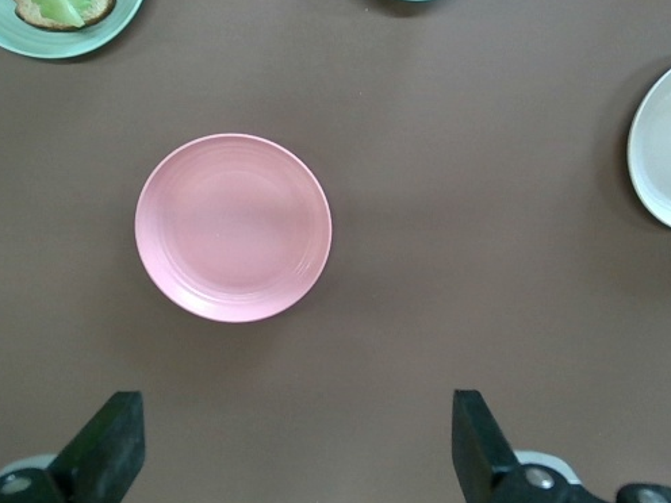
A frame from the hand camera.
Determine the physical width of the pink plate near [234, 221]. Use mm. 197 mm
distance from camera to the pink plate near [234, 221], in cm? 55.5 cm
